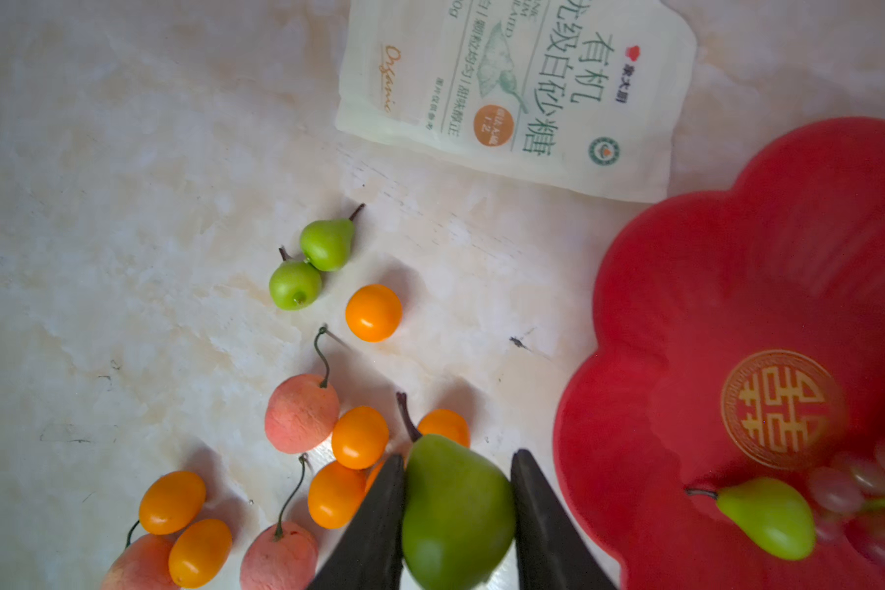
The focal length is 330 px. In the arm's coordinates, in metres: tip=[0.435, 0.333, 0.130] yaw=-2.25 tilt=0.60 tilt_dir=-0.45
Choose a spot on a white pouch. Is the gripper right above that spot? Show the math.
White pouch: at (515, 86)
Going straight down, the gripper lands at: (456, 469)
Gap right in the image ≈ 0.023 m
Gap up in the image ≈ 0.175 m
Image right, in the arm's axes = (cos(yaw), sin(yaw)) = (cos(-2.25), sin(-2.25)) = (-0.628, -0.778)
Image up, in the arm's axes = (-sin(yaw), cos(yaw)) = (0.778, -0.628)
Move = gap right · image right + gap up · image up = 0.023 · (-0.628, -0.778) + 0.175 · (0.778, -0.628) = (0.122, -0.128) m
Goal = tip + move = (0.435, 0.333) + (0.122, -0.128) = (0.557, 0.205) m
Length of the move = √(0.122² + (-0.128)²) = 0.177 m
Lined up (within 0.02 m)? 0.177 ≥ 0.02, so no
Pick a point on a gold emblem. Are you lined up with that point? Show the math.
Gold emblem: at (782, 408)
Going straight down, the gripper lands at: (456, 469)
Gap right in the image ≈ 0.164 m
Gap up in the image ≈ -0.005 m (as if seen from straight overhead; perspective puts the point's pixel above the landing spot)
Image right, in the arm's axes = (cos(yaw), sin(yaw)) = (cos(-2.25), sin(-2.25)) = (-0.628, -0.778)
Image up, in the arm's axes = (-sin(yaw), cos(yaw)) = (0.778, -0.628)
Move = gap right · image right + gap up · image up = 0.164 · (-0.628, -0.778) + (-0.005) · (0.778, -0.628) = (-0.107, -0.124) m
Goal = tip + move = (0.435, 0.333) + (-0.107, -0.124) = (0.328, 0.209) m
Length of the move = √((-0.107)² + (-0.124)²) = 0.164 m
Lined up (within 0.02 m)? 0.164 ≥ 0.02, so no
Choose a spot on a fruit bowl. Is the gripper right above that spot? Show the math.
Fruit bowl: at (766, 256)
Going straight down, the gripper lands at: (456, 469)
Gap right in the image ≈ 0.155 m
Gap up in the image ≈ 0.072 m
Image right, in the arm's axes = (cos(yaw), sin(yaw)) = (cos(-2.25), sin(-2.25)) = (-0.628, -0.778)
Image up, in the arm's axes = (-sin(yaw), cos(yaw)) = (0.778, -0.628)
Move = gap right · image right + gap up · image up = 0.155 · (-0.628, -0.778) + 0.072 · (0.778, -0.628) = (-0.041, -0.166) m
Goal = tip + move = (0.435, 0.333) + (-0.041, -0.166) = (0.394, 0.167) m
Length of the move = √((-0.041)² + (-0.166)²) = 0.171 m
Lined up (within 0.02 m)? 0.171 ≥ 0.02, so no
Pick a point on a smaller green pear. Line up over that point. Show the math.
Smaller green pear: at (766, 515)
Going straight down, the gripper lands at: (456, 469)
Gap right in the image ≈ 0.137 m
Gap up in the image ≈ -0.047 m
Image right, in the arm's axes = (cos(yaw), sin(yaw)) = (cos(-2.25), sin(-2.25)) = (-0.628, -0.778)
Image up, in the arm's axes = (-sin(yaw), cos(yaw)) = (0.778, -0.628)
Move = gap right · image right + gap up · image up = 0.137 · (-0.628, -0.778) + (-0.047) · (0.778, -0.628) = (-0.123, -0.077) m
Goal = tip + move = (0.435, 0.333) + (-0.123, -0.077) = (0.312, 0.256) m
Length of the move = √((-0.123)² + (-0.077)²) = 0.145 m
Lined up before the move (within 0.02 m)? 0.145 ≥ 0.02, so no
